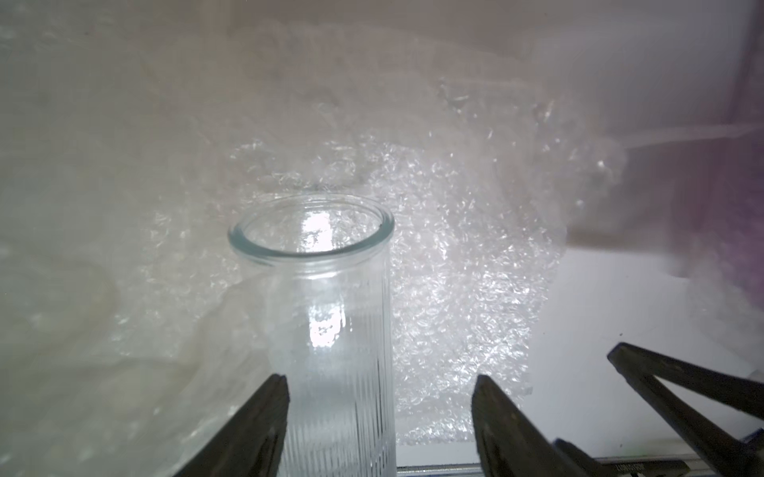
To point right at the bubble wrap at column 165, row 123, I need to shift 4 inches to the left and 3 inches up.
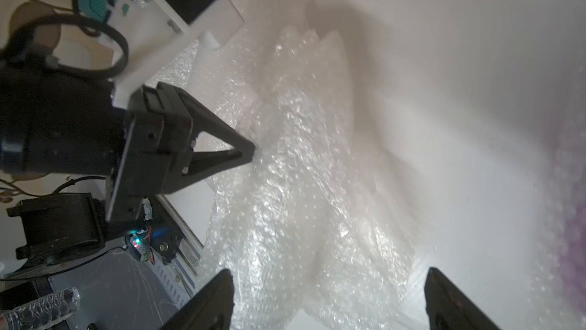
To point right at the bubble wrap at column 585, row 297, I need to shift 7 inches to the right and 3 inches down.
